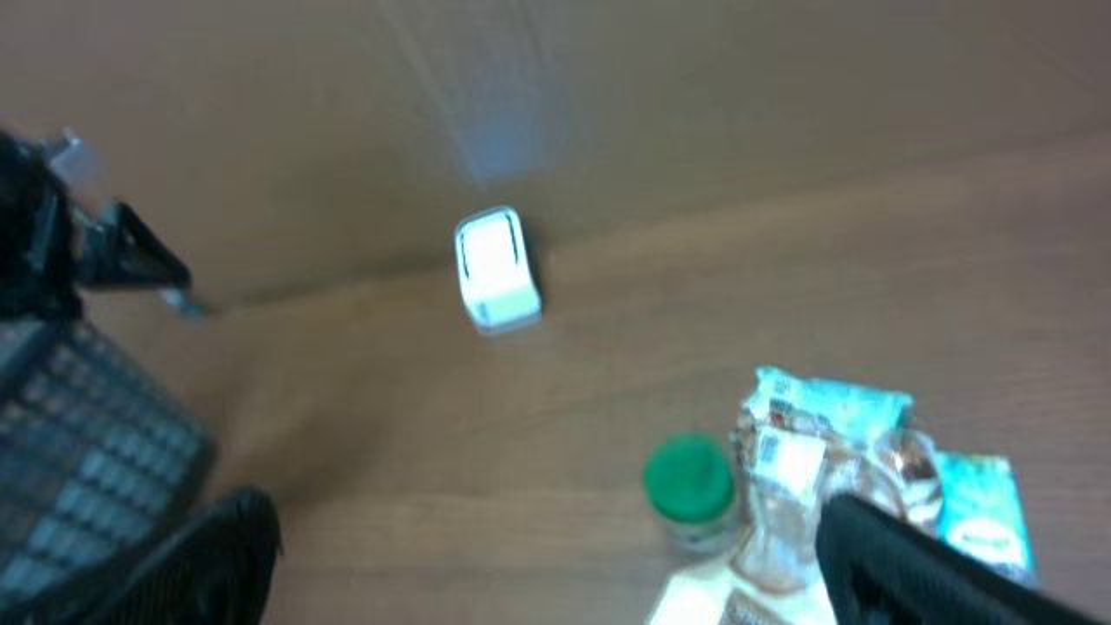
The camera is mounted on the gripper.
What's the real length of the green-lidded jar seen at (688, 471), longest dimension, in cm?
9.5 centimetres or so.
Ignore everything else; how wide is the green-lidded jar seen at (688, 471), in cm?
I'd estimate 5.9 centimetres.
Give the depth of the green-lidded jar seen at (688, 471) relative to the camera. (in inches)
Around 16.2 inches.
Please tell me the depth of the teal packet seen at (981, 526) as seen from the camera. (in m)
The teal packet seen at (981, 526) sits about 0.370 metres away.
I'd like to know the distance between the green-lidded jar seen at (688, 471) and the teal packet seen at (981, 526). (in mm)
Around 192 millimetres, point to point.
